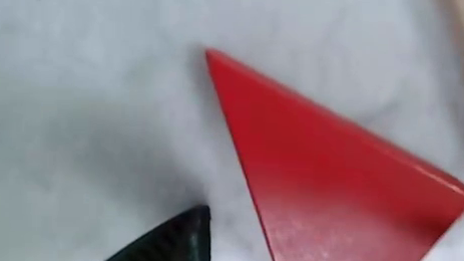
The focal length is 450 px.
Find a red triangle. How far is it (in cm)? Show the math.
Location: (338, 201)
Opposite edges: (257, 216), (424, 161)
Size in the image = √((424 - 257)² + (216 - 161)²) = 176 px
Real size ≈ 4.4 cm
Depth = focal length · real size / size in the image = 450 · 4.4 / 176 = 11.3 cm
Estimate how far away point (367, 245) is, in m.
0.120
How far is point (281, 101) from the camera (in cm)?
10.8
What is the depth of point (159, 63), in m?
0.107
